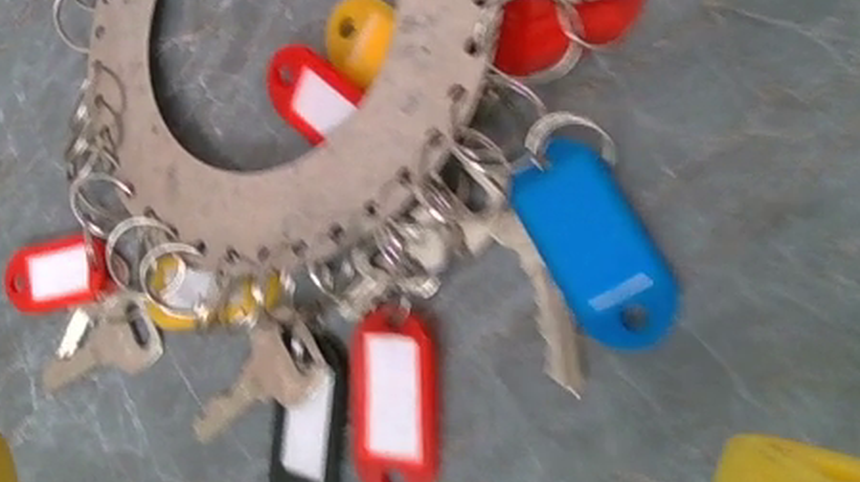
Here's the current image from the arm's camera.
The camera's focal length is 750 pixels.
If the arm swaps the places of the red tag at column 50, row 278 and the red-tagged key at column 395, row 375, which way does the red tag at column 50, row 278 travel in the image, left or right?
right
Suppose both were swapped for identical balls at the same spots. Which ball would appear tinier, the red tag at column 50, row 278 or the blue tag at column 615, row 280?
the red tag
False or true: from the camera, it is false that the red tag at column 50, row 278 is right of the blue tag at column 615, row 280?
true
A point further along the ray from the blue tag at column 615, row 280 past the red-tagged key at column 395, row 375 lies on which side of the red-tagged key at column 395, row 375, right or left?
left
